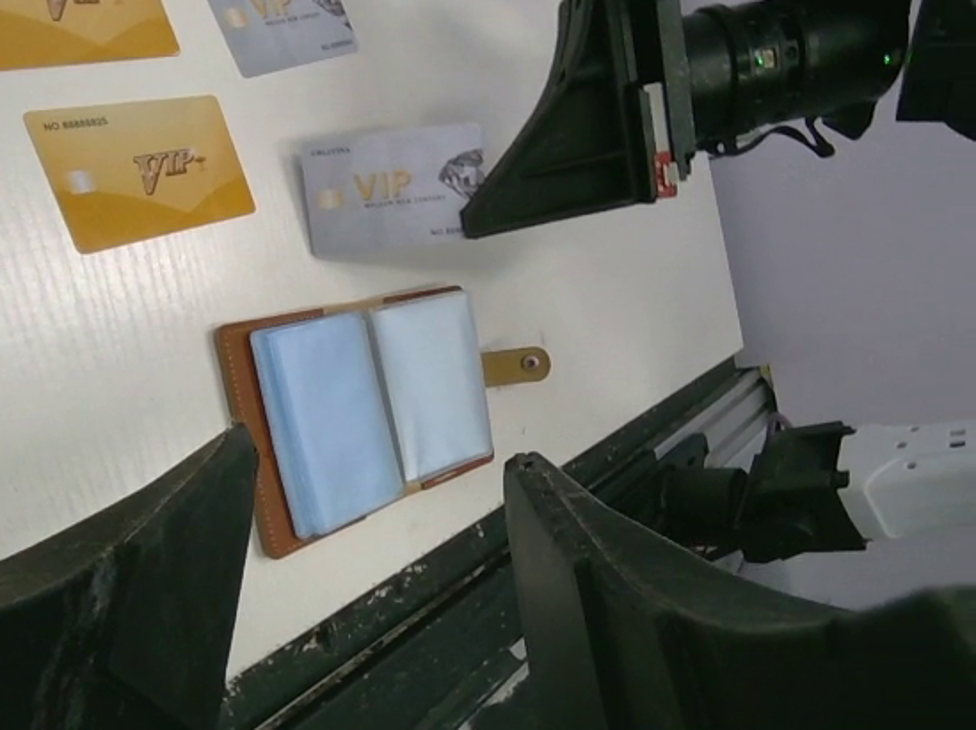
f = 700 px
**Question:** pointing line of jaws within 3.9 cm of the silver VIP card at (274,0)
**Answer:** no

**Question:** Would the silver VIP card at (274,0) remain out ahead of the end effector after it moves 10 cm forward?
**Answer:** yes

